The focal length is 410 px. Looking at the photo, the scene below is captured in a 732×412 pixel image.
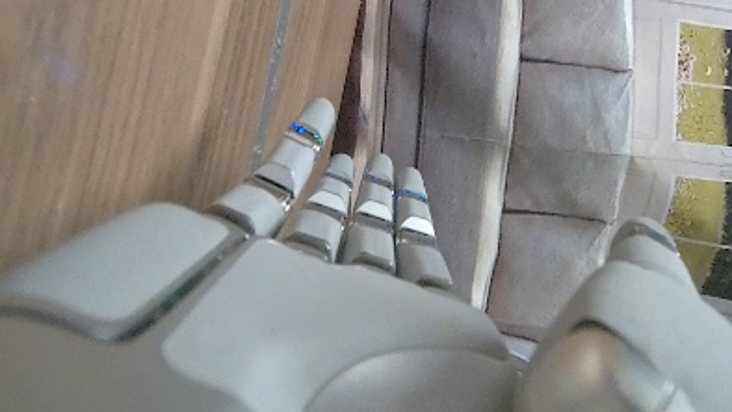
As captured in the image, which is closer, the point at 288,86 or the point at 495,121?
the point at 288,86

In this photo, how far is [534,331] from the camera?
1.726 ft

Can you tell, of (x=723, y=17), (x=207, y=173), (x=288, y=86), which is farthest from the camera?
(x=723, y=17)

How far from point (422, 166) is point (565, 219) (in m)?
0.20

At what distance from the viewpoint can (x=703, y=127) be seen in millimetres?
449

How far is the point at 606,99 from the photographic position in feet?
1.52

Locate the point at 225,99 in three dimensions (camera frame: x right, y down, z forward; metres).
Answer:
(-0.069, -0.051, 0.225)

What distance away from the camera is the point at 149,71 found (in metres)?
0.16

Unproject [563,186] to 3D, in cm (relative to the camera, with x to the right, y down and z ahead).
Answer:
(26.0, -2.3, 50.2)

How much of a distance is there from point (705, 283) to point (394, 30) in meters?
0.51

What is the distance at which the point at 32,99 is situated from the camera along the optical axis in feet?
0.40

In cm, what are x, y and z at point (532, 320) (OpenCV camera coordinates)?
(22.3, 14.1, 52.9)

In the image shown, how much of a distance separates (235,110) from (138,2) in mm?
91

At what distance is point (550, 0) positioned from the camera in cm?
47.4

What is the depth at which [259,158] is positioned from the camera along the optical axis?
0.29 m

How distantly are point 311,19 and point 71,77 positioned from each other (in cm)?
22.6

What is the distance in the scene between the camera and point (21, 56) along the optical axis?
0.12 metres

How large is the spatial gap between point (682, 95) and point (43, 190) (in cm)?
59.8

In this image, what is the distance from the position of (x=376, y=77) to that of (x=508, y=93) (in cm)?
17.0

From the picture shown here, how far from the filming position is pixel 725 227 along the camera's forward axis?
0.45 m

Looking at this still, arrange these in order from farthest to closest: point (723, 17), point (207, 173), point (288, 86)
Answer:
point (723, 17) → point (288, 86) → point (207, 173)

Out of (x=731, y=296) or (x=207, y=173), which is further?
(x=731, y=296)
